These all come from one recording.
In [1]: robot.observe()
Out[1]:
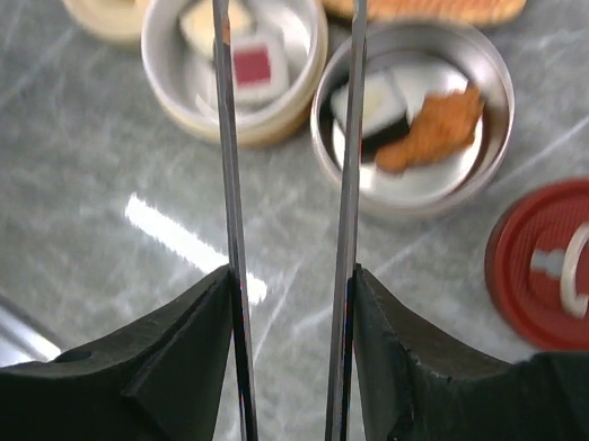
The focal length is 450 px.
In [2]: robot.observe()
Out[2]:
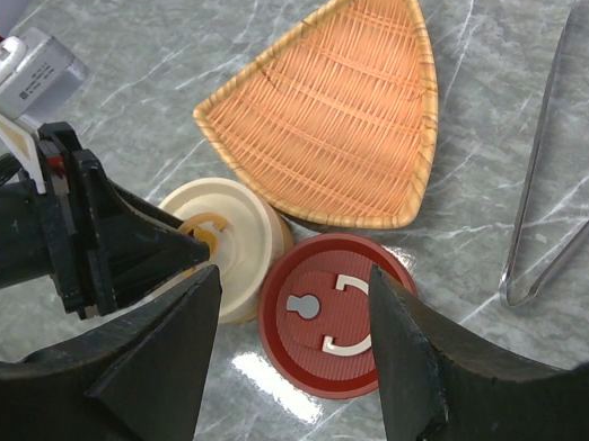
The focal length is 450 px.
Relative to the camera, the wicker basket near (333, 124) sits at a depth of 0.41 m.
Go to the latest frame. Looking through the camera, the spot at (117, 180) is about 0.49 m away.
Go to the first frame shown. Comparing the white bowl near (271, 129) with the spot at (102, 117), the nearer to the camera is the white bowl near (271, 129).
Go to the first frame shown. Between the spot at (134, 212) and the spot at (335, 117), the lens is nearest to the spot at (335, 117).
